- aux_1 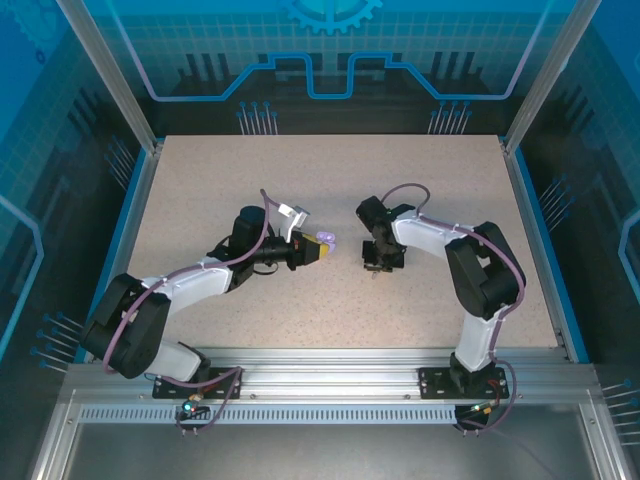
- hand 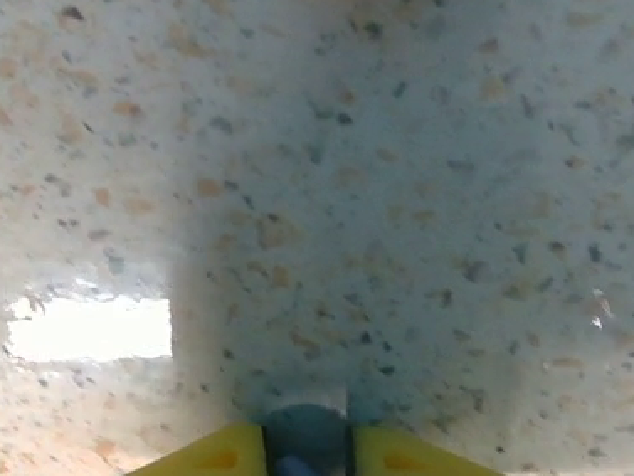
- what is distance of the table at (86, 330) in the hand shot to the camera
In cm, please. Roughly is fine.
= 9
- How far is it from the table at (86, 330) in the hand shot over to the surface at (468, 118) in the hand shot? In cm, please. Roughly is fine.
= 6
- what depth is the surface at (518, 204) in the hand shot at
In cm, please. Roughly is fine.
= 8
